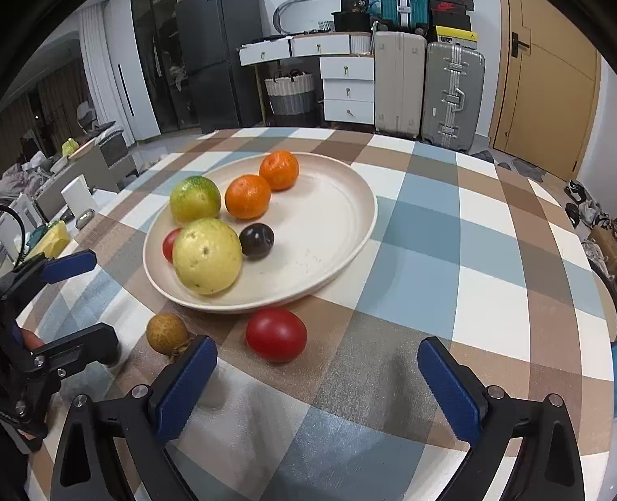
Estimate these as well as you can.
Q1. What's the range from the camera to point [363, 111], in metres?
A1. Point [363, 111] sits about 1.866 metres away.

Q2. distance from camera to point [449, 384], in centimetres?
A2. That's 7.2 centimetres.

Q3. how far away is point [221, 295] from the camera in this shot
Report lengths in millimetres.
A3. It's 170 millimetres away.

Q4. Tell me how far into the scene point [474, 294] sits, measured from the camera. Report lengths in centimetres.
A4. Roughly 15.2 centimetres from the viewpoint.

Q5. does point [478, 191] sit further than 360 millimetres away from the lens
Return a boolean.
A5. false

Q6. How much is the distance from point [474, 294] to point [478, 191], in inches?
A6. Estimated: 6.5 inches.

